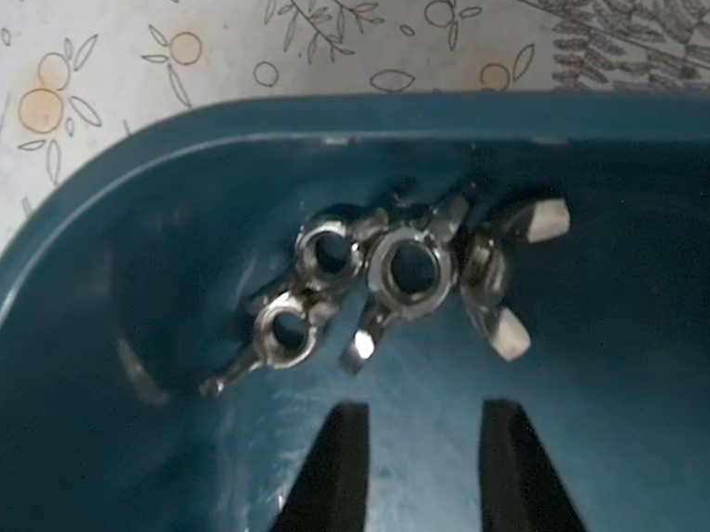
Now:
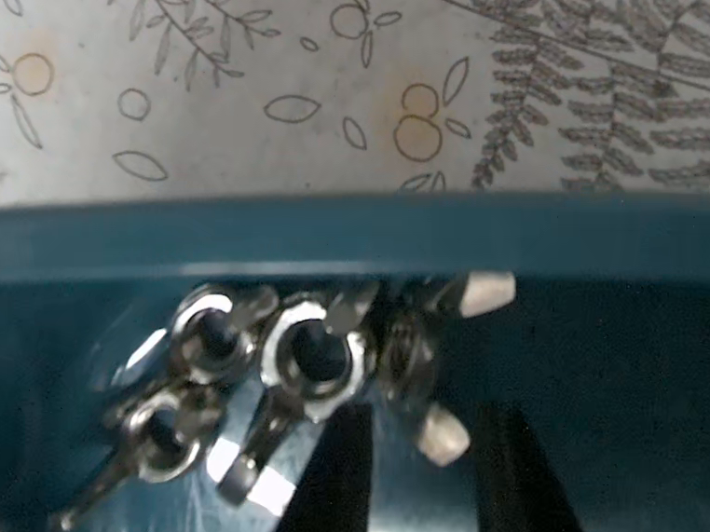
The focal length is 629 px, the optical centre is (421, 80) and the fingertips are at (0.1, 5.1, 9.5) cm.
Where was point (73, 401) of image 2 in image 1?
[210, 309]
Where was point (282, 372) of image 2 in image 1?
[384, 282]
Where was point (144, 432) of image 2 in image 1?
[270, 330]
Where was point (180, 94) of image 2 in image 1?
[303, 67]
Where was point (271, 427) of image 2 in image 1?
[377, 321]
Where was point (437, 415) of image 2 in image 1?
[507, 317]
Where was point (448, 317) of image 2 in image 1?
[518, 240]
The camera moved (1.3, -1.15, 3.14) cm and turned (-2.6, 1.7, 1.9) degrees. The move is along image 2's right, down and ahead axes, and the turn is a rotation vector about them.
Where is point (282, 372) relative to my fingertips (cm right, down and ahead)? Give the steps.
Same point in image 1: (384, 282)
Lens distortion: small
Corrected for the turn = (384, 282) rotated by (2.6, -1.7, -1.9) degrees = (372, 253)
Shift in y = 253 − 372 = -119 px
Pixels from centre = 253 − 80 = 173 px
Depth = (focal length × move down − pixels from centre × move ahead) ÷ shift = (629 × (-1.15) − 173 × 3.14) ÷ (-119) = (-723.35 − 543.22) ÷ (-119) = -1266.57 ÷ (-119) = 10.6 cm
Right of the camera ≈ -2.4 cm
Down from the camera ≈ 4.6 cm
Offset = (right, down, depth) − fingertips = (-2.4, 4.6, 10.6) − (0.1, 5.1, 9.5) = (-2.5, -0.5, 1.1) cm
Between the fingers? maybe
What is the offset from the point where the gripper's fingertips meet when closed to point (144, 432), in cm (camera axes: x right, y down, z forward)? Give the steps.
Same point in image 1: (270, 330)
Lens distortion: small
Corrected for the turn = (270, 330) rotated by (2.6, -1.7, -1.9) degrees = (261, 304)
Shift in y = 304 − 432 = -128 px
Pixels from centre = 304 − 80 = 224 px
Depth = (focal length × move down − pixels from centre × move ahead) ÷ shift = (629 × (-1.15) − 224 × 3.14) ÷ (-128) = (-723.35 − 703.36) ÷ (-128) = -1426.71 ÷ (-128) = 11.1 cm
Right of the camera ≈ -4.9 cm
Down from the camera ≈ 5.8 cm
Offset = (right, down, depth) − fingertips = (-4.9, 5.8, 11.1) − (0.1, 5.1, 9.5) = (-5.0, 0.7, 1.6) cm
Between the fingers? no
